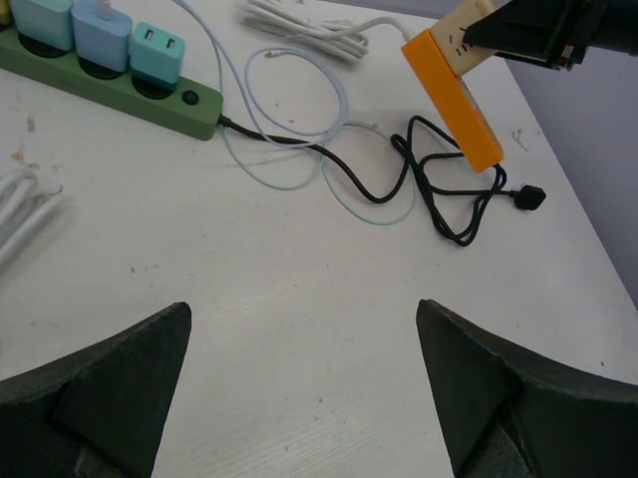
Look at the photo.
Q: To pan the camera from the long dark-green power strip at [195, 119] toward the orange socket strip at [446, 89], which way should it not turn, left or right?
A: Left.
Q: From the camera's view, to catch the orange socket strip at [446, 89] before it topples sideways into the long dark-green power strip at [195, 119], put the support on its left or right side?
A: Left.
